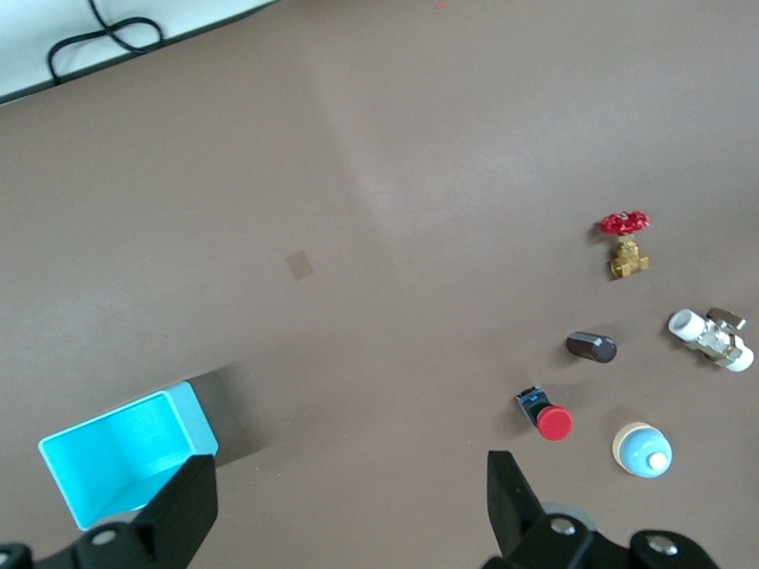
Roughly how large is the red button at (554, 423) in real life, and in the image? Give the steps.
Actual size ≈ 3.8 cm
Edges: (537, 423), (572, 423)
Size in the image = 572 - 537 = 35 px
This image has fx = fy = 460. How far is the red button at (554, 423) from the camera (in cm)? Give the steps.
Depth = focal length * actual size / size in the image = 460 * 3.8 / 35 = 49.9 cm
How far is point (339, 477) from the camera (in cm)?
56.3
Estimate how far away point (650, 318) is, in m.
0.568
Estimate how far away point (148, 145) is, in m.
0.521
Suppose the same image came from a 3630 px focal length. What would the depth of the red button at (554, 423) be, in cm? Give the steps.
Depth = focal length * actual size / size in the image = 3630 * 3.8 / 35 = 394.1 cm
